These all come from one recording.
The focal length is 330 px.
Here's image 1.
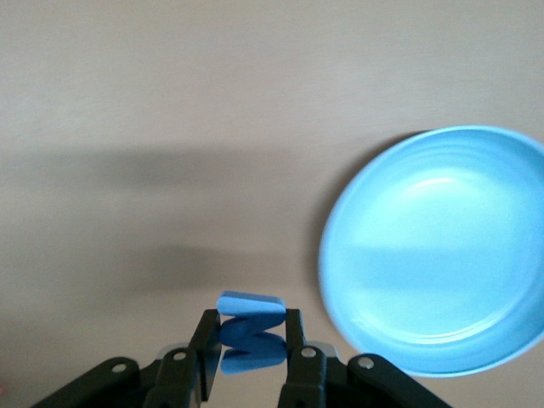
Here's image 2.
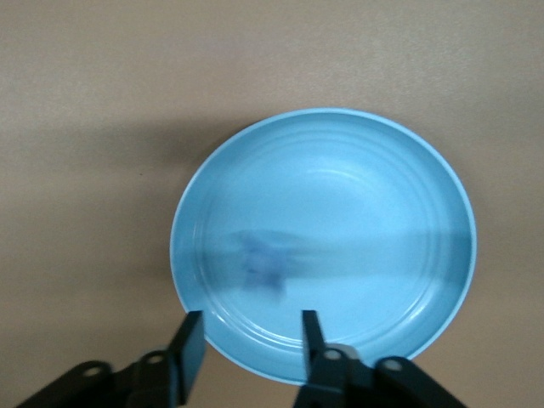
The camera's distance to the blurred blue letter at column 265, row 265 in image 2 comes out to 0.236 meters.
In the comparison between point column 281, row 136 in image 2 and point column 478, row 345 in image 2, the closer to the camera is point column 281, row 136 in image 2.
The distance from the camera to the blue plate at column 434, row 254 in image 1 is 0.262 meters.
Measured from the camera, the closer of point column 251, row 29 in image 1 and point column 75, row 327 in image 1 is point column 251, row 29 in image 1.
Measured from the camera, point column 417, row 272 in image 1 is 0.265 meters away.
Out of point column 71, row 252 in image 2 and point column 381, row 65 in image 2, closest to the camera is point column 381, row 65 in image 2.
